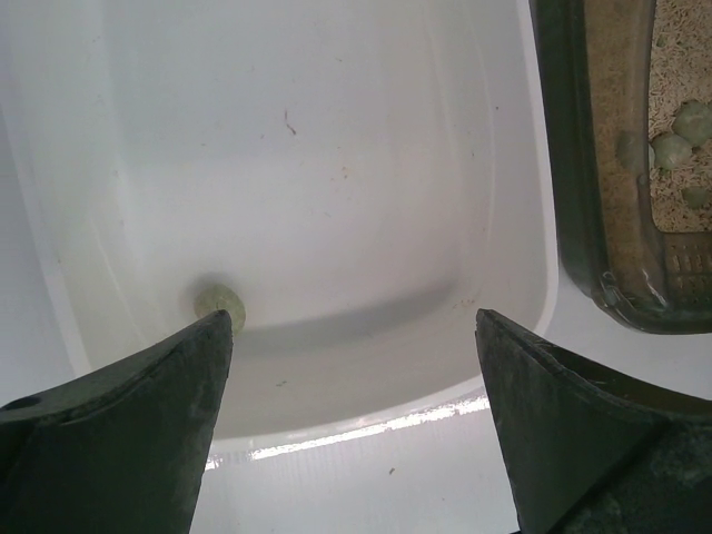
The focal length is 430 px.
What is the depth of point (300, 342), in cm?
30.7
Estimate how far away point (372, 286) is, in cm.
31.8
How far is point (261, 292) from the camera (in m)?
0.301
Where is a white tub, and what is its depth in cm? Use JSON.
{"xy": [332, 158], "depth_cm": 30.7}
